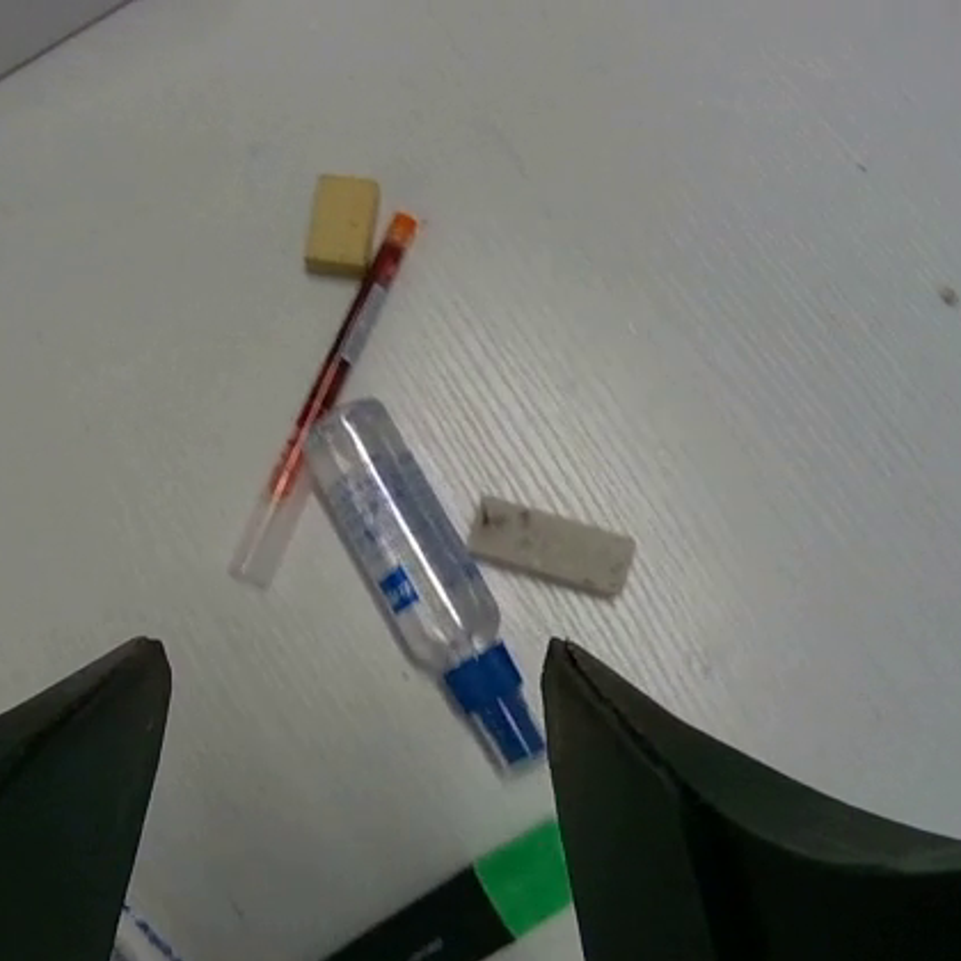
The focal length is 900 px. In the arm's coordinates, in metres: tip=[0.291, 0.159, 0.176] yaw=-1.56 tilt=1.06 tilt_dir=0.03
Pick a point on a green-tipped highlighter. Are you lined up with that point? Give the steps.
Green-tipped highlighter: pixel (438, 934)
Spot straight below the gripper: (395, 690)
Error right in the picture ≈ 0.014 m
Error up in the picture ≈ -0.078 m
Picture right, in the arm's axes = (cos(yaw), sin(yaw)) = (cos(-1.56), sin(-1.56)) = (0.011, -1.000)
Picture up, in the arm's axes = (-sin(yaw), cos(yaw)) = (1.000, 0.011)
Move = error right × picture right + error up × picture up = 0.014 × (0.011, -1.000) + (-0.078) × (1.000, 0.011) = (-0.078, -0.015) m
Goal = tip + move = (0.291, 0.159) + (-0.078, -0.015) = (0.213, 0.144) m
Distance to move = √((-0.078)² + (-0.015)²) = 0.079 m
Lined up (within 0.02 m)? 0.079 ≥ 0.02, so no
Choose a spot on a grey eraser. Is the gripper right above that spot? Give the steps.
Grey eraser: pixel (559, 547)
Spot straight below the gripper: (395, 690)
Error right in the picture ≈ 0.055 m
Error up in the picture ≈ 0.046 m
Picture right, in the arm's axes = (cos(yaw), sin(yaw)) = (cos(-1.56), sin(-1.56)) = (0.011, -1.000)
Picture up, in the arm's axes = (-sin(yaw), cos(yaw)) = (1.000, 0.011)
Move = error right × picture right + error up × picture up = 0.055 × (0.011, -1.000) + 0.046 × (1.000, 0.011) = (0.047, -0.054) m
Goal = tip + move = (0.291, 0.159) + (0.047, -0.054) = (0.338, 0.105) m
Distance to move = √(0.047² + (-0.054)²) = 0.072 m
Lined up (within 0.02 m)? 0.072 ≥ 0.02, so no
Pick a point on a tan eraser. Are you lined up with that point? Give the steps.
Tan eraser: pixel (342, 225)
Spot straight below the gripper: (395, 690)
Error right in the picture ≈ -0.019 m
Error up in the picture ≈ 0.162 m
Picture right, in the arm's axes = (cos(yaw), sin(yaw)) = (cos(-1.56), sin(-1.56)) = (0.011, -1.000)
Picture up, in the arm's axes = (-sin(yaw), cos(yaw)) = (1.000, 0.011)
Move = error right × picture right + error up × picture up = -0.019 × (0.011, -1.000) + 0.162 × (1.000, 0.011) = (0.162, 0.021) m
Goal = tip + move = (0.291, 0.159) + (0.162, 0.021) = (0.453, 0.180) m
Distance to move = √(0.162² + 0.021²) = 0.163 m
Lined up (within 0.02 m)? 0.163 ≥ 0.02, so no
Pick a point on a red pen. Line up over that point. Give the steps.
Red pen: pixel (323, 403)
Spot straight below the gripper: (395, 690)
Error right in the picture ≈ -0.026 m
Error up in the picture ≈ 0.099 m
Picture right, in the arm's axes = (cos(yaw), sin(yaw)) = (cos(-1.56), sin(-1.56)) = (0.011, -1.000)
Picture up, in the arm's axes = (-sin(yaw), cos(yaw)) = (1.000, 0.011)
Move = error right × picture right + error up × picture up = -0.026 × (0.011, -1.000) + 0.099 × (1.000, 0.011) = (0.099, 0.027) m
Goal = tip + move = (0.291, 0.159) + (0.099, 0.027) = (0.390, 0.186) m
Distance to move = √(0.099² + 0.027²) = 0.103 m
Lined up already (within 0.02 m)? 0.103 ≥ 0.02, so no
